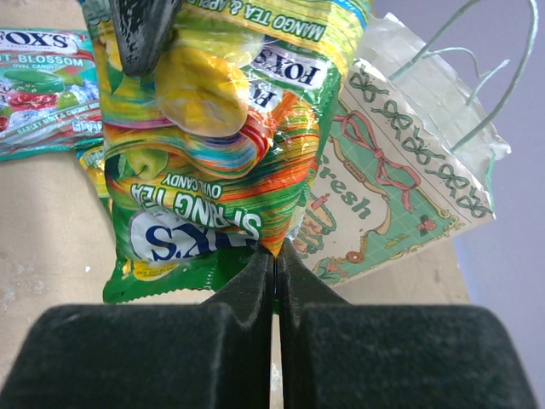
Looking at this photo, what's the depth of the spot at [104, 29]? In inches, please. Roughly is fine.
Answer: 5
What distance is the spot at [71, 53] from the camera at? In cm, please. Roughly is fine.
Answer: 39
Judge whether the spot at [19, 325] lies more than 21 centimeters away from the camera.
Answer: yes
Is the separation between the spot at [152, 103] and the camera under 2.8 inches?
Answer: no
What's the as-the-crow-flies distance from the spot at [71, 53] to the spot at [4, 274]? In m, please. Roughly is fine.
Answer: 0.26
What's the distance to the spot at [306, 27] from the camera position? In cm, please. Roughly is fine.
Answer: 12
